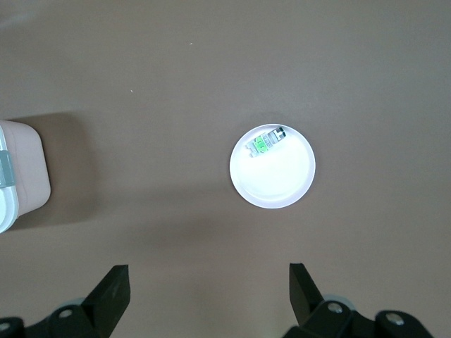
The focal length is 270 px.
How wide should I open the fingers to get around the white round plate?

Side to side, the width of the white round plate is about 18.3 cm.

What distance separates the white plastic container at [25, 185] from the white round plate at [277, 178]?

Going straight from the white plastic container at [25, 185] to the white round plate at [277, 178] covers 51.7 cm.

